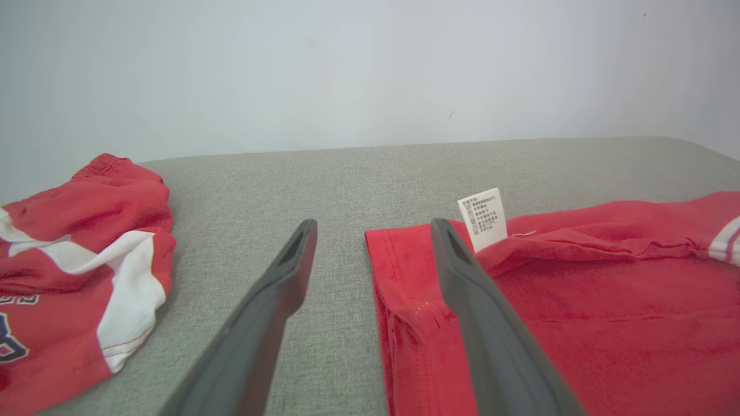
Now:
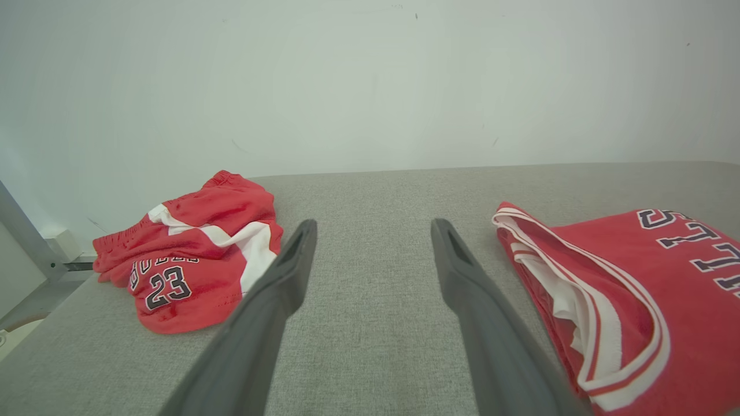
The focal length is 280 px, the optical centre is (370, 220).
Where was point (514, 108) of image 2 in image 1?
[471, 77]
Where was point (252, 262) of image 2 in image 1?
[118, 297]
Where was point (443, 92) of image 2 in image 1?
[393, 56]
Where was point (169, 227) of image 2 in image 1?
[10, 244]
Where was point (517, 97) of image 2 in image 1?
[474, 64]
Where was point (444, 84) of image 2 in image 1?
[395, 46]
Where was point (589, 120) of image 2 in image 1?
[546, 92]
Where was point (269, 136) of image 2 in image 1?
[183, 106]
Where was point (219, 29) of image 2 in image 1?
out of view
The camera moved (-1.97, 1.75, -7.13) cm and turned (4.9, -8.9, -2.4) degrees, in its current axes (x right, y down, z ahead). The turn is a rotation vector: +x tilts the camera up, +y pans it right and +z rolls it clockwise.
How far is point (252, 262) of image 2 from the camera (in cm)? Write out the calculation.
Match in image 1: (118, 297)
Lens distortion: too large to triangulate
Depth ≈ 24.6 cm
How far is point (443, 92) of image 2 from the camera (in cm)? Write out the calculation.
Match in image 1: (393, 56)
Lens distortion: small
With the camera's turn undone = (393, 56) rotated by (-4.9, 8.9, 2.4) degrees = (442, 85)
Shift in y = 85 - 92 = -7 px, too small to triangulate
Depth ≈ 57.0 cm
